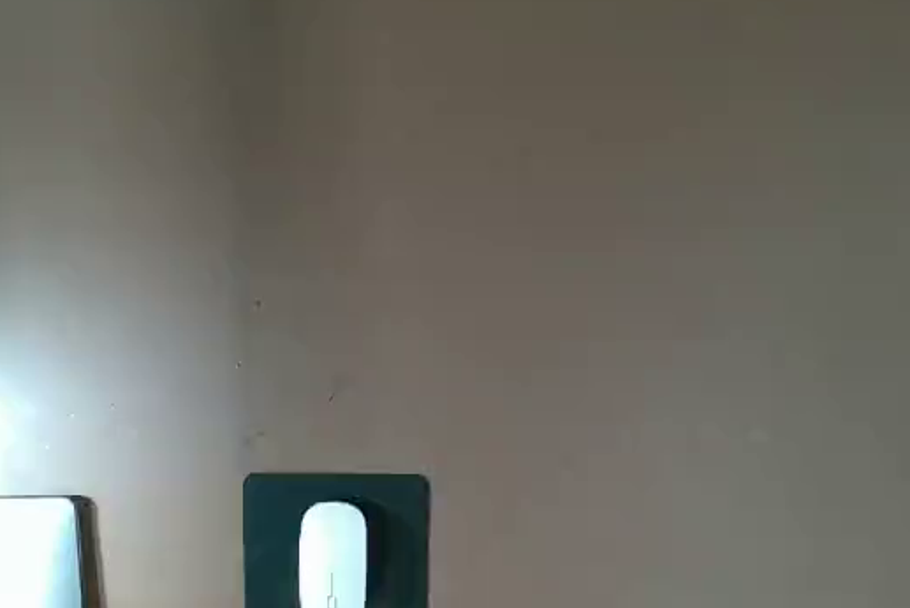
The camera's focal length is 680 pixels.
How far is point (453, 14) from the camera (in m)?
0.551
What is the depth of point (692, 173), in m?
0.563
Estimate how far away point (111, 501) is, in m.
0.600
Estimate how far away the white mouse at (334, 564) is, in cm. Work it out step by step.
True size ≈ 5.7 cm
Edges: (300, 564), (366, 564)
Apparent size = 366 - 300 = 66 px
Distance from the camera = focal length * true size / apparent size = 680 * 5.7 / 66 = 58.7 cm
